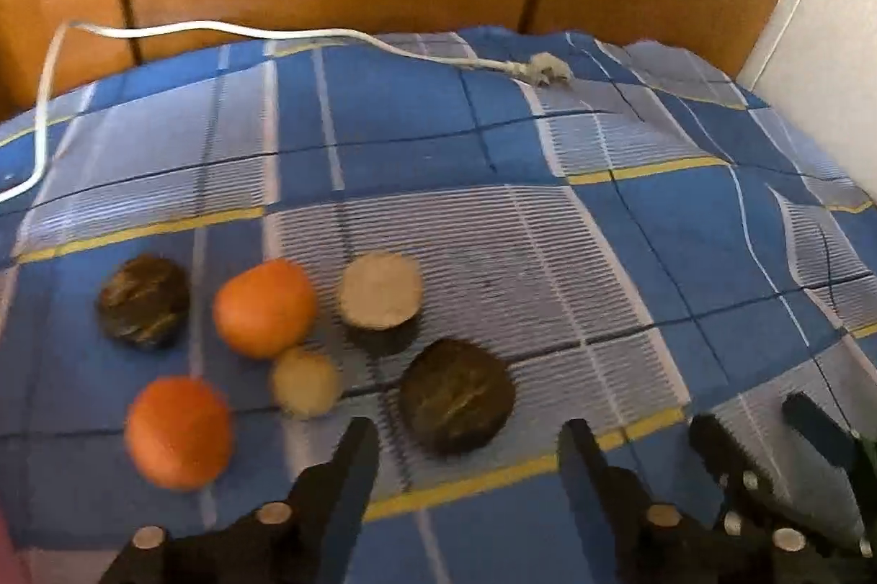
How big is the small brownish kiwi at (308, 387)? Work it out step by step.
Real size ~ 2.6 cm
Opposite edges: (284, 353), (327, 412)
Size in pixels = sqrt((327 - 284)**2 + (412 - 353)**2) = 73 px
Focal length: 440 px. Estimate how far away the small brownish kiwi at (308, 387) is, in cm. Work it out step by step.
Depth = focal length * real size / size in pixels = 440 * 2.6 / 73 = 15.7 cm
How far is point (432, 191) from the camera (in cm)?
23.2
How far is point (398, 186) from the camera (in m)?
0.230
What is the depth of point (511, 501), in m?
0.153
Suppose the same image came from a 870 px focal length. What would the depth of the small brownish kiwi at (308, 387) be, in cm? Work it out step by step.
Depth = focal length * real size / size in pixels = 870 * 2.6 / 73 = 31.0 cm
